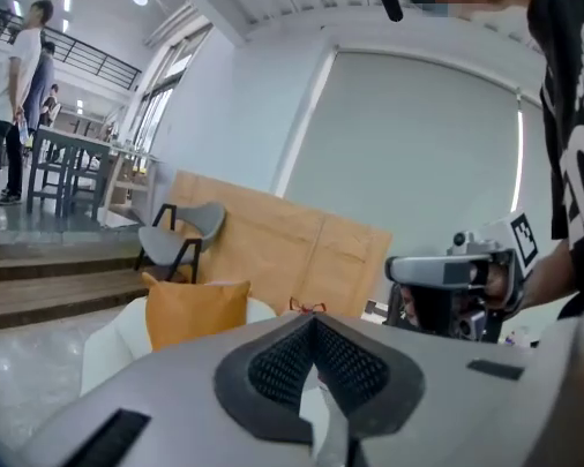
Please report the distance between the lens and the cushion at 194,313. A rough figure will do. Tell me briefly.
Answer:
Depth: 0.5 m.
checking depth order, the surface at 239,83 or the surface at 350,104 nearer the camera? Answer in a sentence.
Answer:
The closer one is the surface at 350,104.
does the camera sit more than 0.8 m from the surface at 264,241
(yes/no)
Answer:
yes
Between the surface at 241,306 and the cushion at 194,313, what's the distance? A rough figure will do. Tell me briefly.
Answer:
Around 0.2 m, point to point.
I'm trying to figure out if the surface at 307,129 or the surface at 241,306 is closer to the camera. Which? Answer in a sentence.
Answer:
That's the surface at 241,306.
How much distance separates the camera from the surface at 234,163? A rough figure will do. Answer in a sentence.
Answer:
The camera is 1.4 m from the surface at 234,163.
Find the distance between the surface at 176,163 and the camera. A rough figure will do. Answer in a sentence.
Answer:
The camera is 1.8 m from the surface at 176,163.
